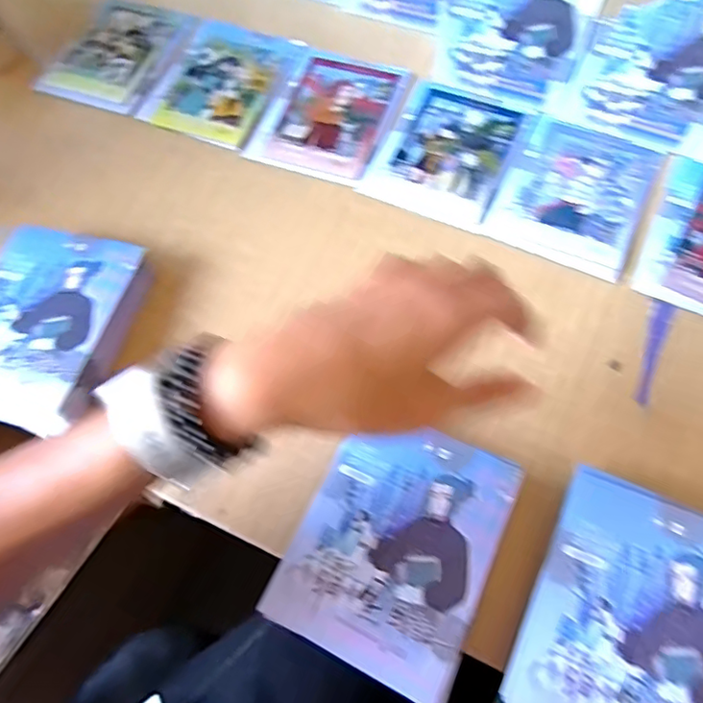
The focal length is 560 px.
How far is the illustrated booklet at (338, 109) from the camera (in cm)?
50.9
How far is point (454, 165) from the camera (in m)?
0.480
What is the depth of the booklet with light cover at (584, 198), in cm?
46.0
